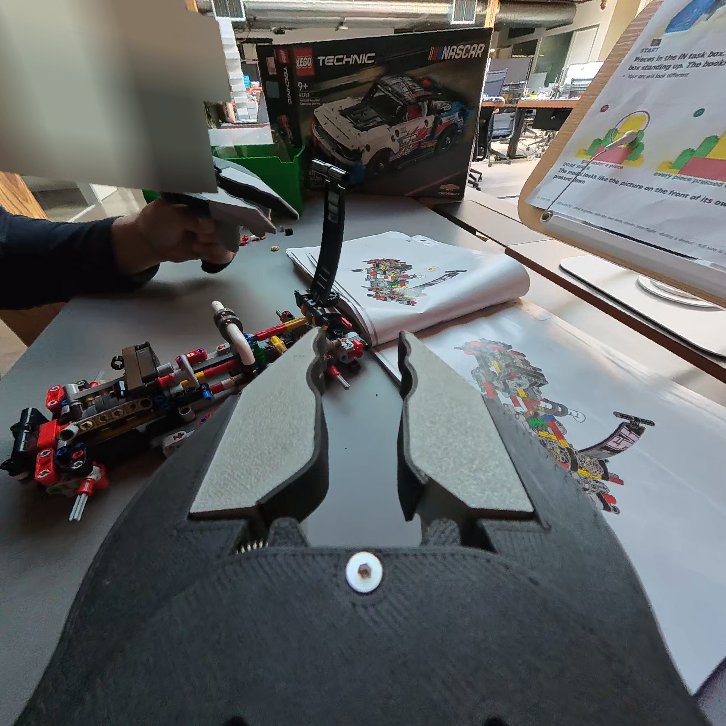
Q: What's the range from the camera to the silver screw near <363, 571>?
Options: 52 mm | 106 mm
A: 52 mm
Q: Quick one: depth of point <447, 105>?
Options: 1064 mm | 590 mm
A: 590 mm
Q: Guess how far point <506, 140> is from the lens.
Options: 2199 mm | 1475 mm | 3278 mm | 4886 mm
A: 4886 mm
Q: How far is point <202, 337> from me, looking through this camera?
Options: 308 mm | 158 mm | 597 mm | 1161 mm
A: 308 mm
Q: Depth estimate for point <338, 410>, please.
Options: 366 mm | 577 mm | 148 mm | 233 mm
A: 233 mm
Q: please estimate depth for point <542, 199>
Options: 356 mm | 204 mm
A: 356 mm
